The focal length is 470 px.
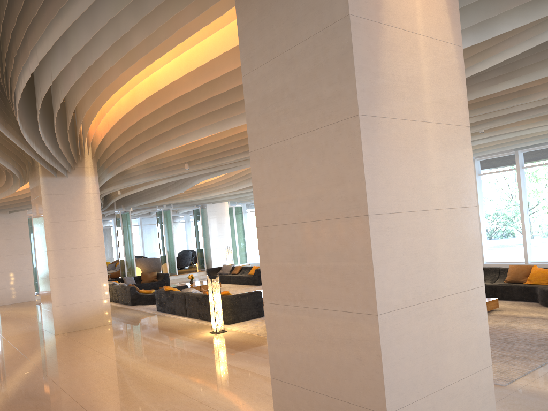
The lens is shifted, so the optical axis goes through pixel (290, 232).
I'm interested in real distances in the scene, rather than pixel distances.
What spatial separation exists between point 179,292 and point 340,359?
8753 millimetres

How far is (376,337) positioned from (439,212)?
105 cm

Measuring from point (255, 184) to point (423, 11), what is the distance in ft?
5.88

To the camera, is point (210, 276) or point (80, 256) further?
point (210, 276)

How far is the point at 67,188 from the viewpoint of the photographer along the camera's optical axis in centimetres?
1084

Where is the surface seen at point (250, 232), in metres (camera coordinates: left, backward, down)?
(2.18, -25.66, -0.02)

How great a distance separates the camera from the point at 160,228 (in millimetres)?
23084

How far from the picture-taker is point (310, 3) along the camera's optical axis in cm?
321

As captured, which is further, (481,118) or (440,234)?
(481,118)

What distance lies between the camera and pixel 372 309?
2.98m

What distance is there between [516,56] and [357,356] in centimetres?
503

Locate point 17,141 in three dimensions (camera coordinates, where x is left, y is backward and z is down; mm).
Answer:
(4170, -7263, -1406)

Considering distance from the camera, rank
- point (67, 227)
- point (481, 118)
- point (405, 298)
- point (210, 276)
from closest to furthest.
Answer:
point (405, 298) → point (481, 118) → point (67, 227) → point (210, 276)

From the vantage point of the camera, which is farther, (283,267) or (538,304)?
(538,304)

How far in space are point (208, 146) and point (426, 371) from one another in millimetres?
8168

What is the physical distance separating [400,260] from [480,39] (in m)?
2.87

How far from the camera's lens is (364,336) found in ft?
10.0

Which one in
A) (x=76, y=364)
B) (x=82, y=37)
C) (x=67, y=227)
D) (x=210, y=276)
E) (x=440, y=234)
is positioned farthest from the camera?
(x=210, y=276)

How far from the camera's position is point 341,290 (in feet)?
10.5

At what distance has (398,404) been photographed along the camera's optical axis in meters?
3.02

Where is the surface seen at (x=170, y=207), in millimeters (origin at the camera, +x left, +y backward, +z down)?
(5822, -23025, -1213)

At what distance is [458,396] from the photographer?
11.2 ft

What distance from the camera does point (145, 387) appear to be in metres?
6.08
